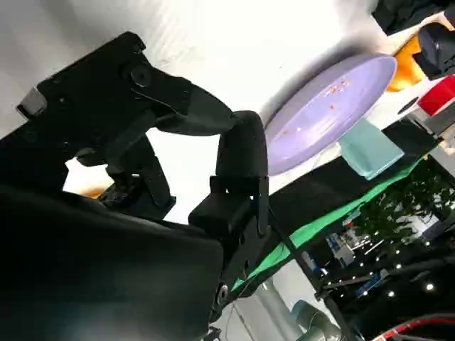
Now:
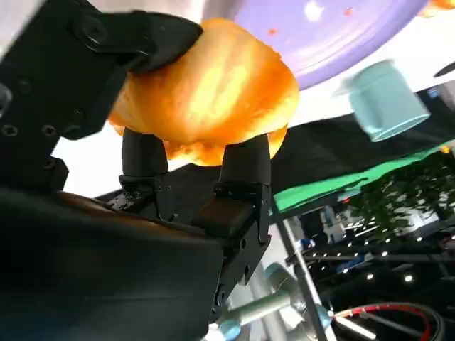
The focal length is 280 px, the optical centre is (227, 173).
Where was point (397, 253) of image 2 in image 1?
[411, 263]
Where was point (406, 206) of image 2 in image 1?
[405, 214]
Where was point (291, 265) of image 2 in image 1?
[321, 299]
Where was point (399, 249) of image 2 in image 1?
[411, 258]
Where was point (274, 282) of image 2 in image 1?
[304, 321]
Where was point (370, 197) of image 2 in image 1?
[369, 214]
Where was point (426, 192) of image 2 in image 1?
[419, 197]
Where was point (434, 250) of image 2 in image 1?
[445, 251]
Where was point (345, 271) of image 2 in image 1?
[364, 293]
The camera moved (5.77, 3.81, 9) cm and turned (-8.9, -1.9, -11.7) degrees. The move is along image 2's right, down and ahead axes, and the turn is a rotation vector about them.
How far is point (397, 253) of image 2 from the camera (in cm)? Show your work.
In image 1: (411, 263)
Lens distortion: small
Without the rotation = (411, 263) rotated by (8.9, 1.9, 11.7) degrees = (398, 253)
Parallax in x = 398 - 397 = 1 px, too small to triangulate
Depth ≈ 483.6 cm
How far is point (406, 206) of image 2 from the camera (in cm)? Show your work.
In image 1: (405, 214)
Lens distortion: small
Without the rotation = (405, 214) rotated by (8.9, 1.9, 11.7) degrees = (407, 207)
Parallax in x = 407 - 406 = 1 px, too small to triangulate
Depth ≈ 383.4 cm
